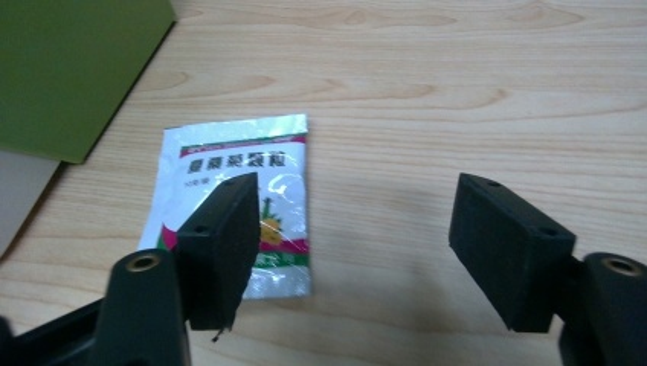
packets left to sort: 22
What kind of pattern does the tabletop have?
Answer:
It has a light wood-grain pattern with wavy streaks.
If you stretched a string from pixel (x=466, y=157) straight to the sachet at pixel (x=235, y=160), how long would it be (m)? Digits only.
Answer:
0.099
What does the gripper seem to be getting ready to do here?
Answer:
Pick up a packet
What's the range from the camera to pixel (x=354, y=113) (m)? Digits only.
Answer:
0.161
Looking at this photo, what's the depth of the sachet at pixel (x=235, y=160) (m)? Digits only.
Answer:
0.143
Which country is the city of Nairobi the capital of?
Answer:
Nairobi is the capital of Kenya.
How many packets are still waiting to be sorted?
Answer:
There are 22 packets left to sort.
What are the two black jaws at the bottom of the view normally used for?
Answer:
Gripping and holding objects
